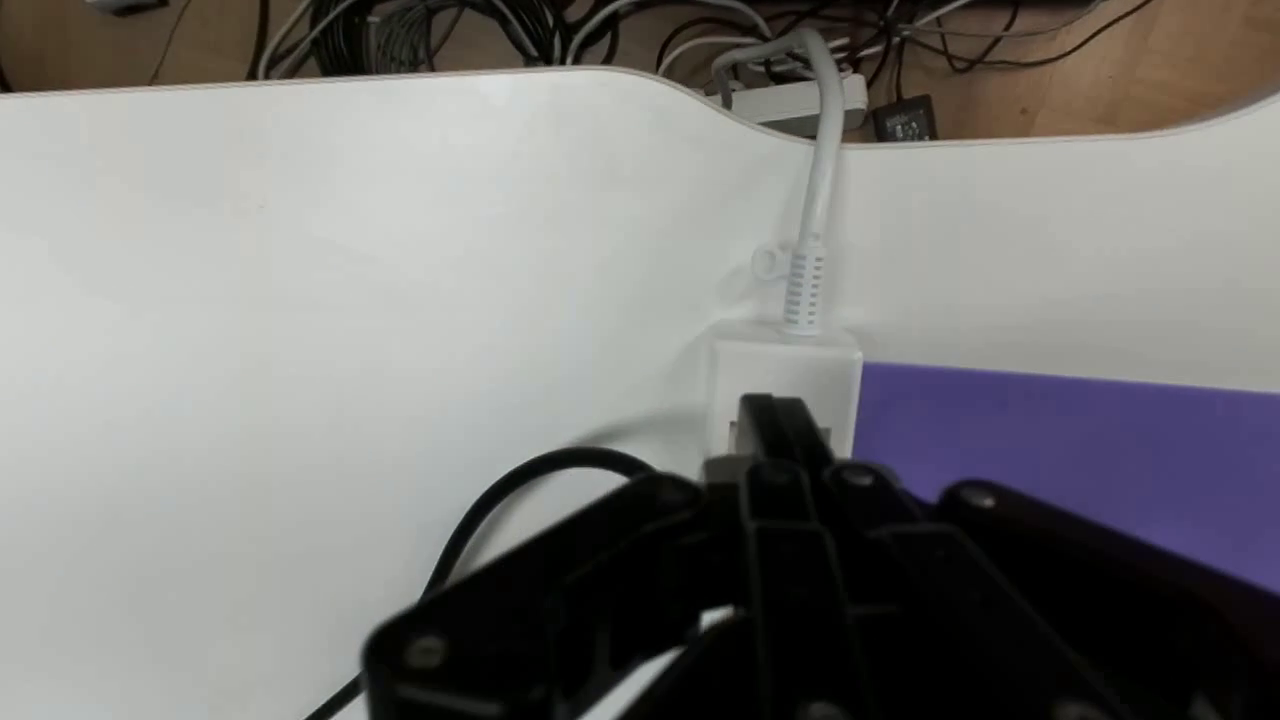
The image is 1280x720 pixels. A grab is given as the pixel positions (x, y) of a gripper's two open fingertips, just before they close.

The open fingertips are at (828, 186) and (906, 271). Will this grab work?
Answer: No

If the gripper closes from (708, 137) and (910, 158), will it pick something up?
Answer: No

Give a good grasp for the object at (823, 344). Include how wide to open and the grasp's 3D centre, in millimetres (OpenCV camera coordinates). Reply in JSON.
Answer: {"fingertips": [[691, 326], [869, 345]], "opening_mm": 63, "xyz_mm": [48, -10, 259]}

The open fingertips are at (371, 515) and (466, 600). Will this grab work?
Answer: No

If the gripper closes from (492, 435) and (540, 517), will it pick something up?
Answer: Yes

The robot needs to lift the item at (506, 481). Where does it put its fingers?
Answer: [[490, 448], [534, 512]]

